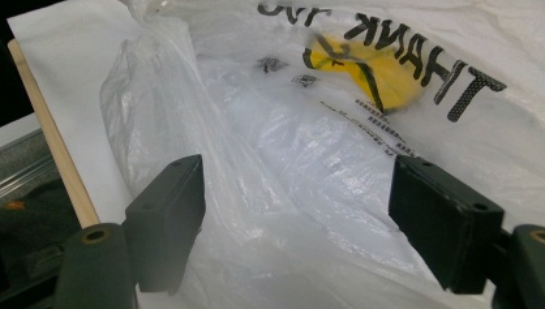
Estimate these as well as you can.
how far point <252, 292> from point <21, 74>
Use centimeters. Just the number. 37.0
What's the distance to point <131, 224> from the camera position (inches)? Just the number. 2.7
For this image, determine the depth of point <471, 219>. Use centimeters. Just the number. 6.3
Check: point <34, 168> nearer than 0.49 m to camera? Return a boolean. False
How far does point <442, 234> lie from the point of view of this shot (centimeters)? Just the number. 7.2
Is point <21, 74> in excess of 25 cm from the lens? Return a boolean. True
